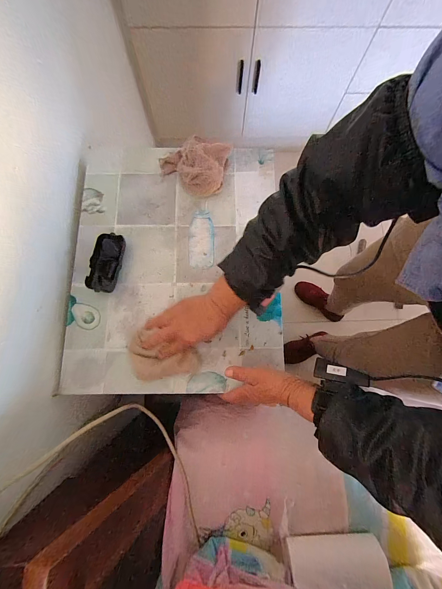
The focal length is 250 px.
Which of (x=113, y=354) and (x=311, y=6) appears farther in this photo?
(x=311, y=6)

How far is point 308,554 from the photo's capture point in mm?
433

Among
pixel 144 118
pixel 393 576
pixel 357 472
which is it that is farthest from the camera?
pixel 144 118

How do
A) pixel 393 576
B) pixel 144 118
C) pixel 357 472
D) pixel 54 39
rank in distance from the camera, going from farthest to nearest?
pixel 144 118 → pixel 54 39 → pixel 393 576 → pixel 357 472

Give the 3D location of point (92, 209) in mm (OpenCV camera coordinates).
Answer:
(-260, -171, 513)

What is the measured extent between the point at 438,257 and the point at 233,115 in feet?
3.742

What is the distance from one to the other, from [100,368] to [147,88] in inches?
44.65

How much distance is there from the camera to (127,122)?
1.142 meters

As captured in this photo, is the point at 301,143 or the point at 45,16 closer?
the point at 45,16

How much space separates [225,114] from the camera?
114.4 centimetres

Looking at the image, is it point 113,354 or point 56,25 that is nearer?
point 113,354

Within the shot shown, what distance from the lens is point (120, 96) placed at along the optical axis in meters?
1.052

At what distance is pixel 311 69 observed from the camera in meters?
0.993

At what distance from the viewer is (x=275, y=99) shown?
110.8cm

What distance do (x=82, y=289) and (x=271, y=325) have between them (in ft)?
1.185

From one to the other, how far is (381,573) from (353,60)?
1479 millimetres

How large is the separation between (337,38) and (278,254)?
1.071 metres

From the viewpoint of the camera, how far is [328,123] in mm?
1203

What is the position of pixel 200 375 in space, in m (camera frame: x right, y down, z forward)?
(-0.035, 0.143, 0.442)

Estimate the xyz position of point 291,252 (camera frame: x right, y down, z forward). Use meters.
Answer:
(0.091, -0.054, 0.325)

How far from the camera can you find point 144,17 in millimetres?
806

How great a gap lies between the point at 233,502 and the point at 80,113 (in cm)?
146.8

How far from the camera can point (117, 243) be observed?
0.471 meters
